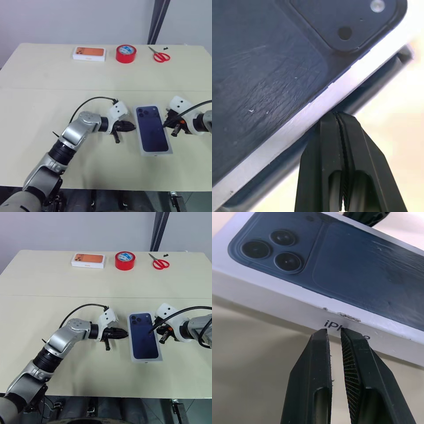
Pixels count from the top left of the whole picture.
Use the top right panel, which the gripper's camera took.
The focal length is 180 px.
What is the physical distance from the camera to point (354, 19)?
0.08 meters

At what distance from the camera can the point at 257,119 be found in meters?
0.09

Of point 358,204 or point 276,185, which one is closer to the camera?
point 358,204

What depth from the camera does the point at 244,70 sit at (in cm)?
8.9

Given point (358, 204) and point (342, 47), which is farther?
point (342, 47)

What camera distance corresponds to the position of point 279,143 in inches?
3.36

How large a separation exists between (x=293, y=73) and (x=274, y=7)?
0.119 ft

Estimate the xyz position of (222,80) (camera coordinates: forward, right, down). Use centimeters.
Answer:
(8.8, -4.8, -1.3)

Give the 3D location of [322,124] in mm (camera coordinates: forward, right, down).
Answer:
(78, 2, 8)

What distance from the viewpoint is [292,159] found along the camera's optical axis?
0.10m

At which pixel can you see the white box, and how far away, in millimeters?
[309, 114], 85 millimeters

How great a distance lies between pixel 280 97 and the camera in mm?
88

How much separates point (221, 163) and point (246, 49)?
5.8 cm

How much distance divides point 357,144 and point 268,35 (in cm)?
6.9

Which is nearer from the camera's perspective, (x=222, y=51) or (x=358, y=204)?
(x=358, y=204)

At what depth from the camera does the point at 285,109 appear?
0.09 meters

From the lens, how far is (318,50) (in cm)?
8.7
